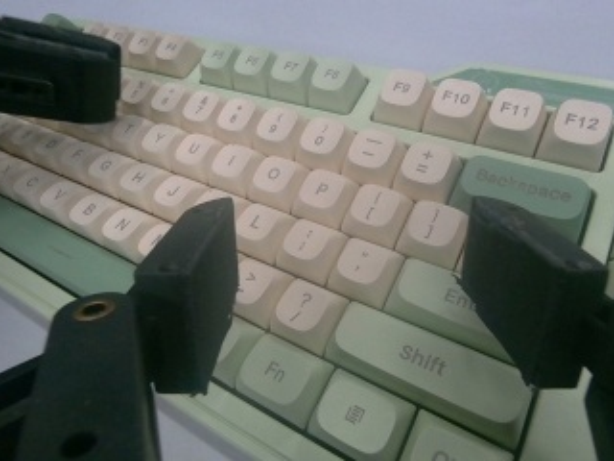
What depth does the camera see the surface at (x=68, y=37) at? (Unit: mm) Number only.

157

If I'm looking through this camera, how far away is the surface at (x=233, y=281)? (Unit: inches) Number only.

3.9

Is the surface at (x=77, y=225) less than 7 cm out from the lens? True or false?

false

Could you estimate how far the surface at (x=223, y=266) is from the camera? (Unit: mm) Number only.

90

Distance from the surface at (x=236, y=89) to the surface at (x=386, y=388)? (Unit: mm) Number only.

135

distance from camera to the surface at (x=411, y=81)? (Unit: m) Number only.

0.144

